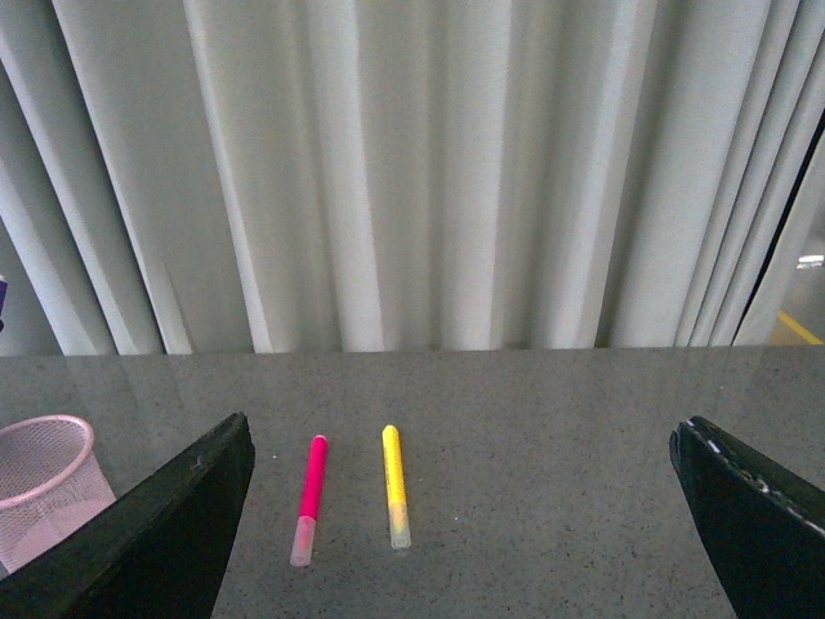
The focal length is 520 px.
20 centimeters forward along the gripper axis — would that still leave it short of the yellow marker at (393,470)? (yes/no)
Yes.

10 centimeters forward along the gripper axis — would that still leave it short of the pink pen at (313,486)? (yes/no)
Yes.

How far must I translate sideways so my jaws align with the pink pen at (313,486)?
From here, 97 millimeters left.

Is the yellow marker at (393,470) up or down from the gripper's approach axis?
Shift down.

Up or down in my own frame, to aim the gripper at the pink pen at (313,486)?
Go down.

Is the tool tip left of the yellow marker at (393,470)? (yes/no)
No.

